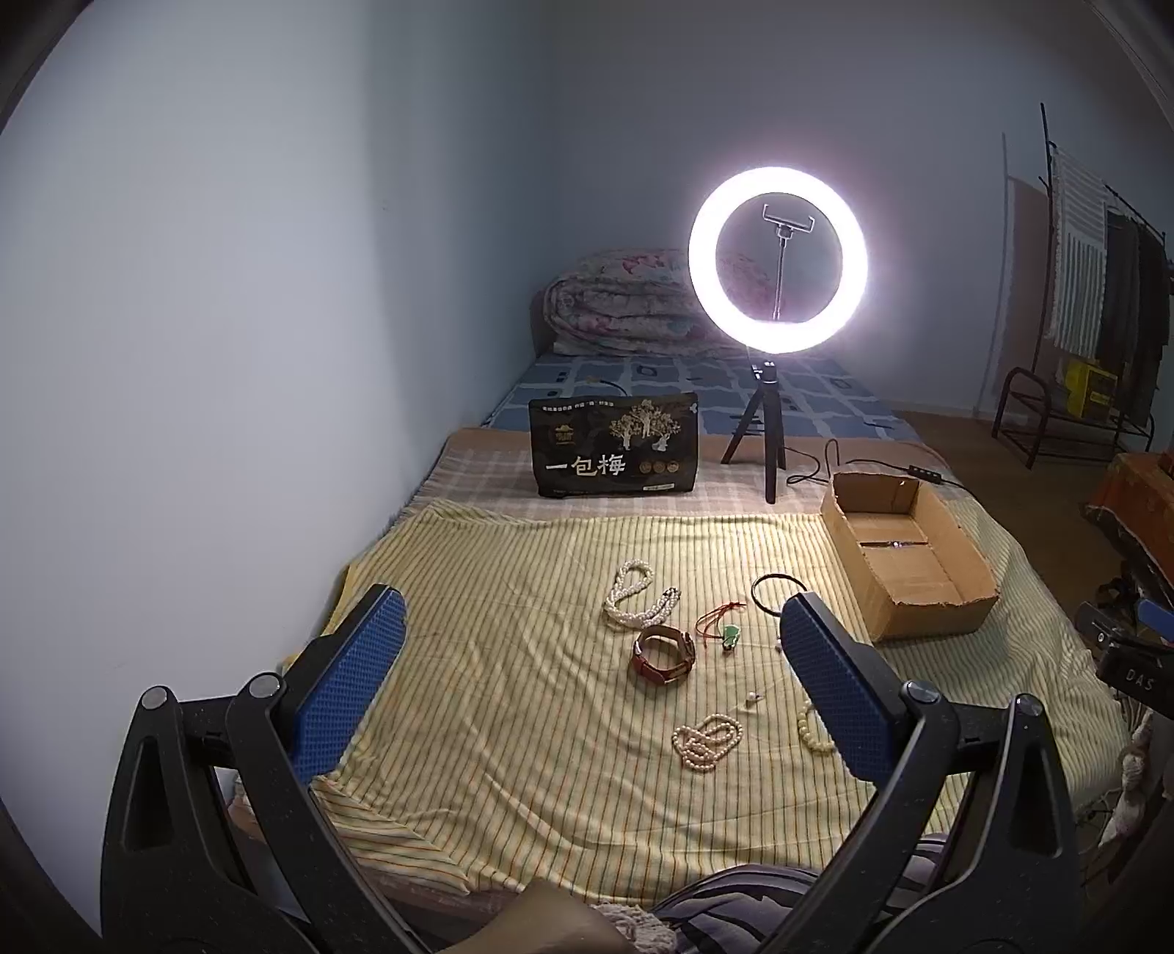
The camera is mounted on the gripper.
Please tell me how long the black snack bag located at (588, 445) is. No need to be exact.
24 cm

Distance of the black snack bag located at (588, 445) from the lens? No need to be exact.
64 cm

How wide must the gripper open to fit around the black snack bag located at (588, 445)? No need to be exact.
14 cm

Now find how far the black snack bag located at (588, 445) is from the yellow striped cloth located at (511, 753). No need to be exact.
42 cm

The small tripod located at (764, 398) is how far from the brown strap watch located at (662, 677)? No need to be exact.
43 cm

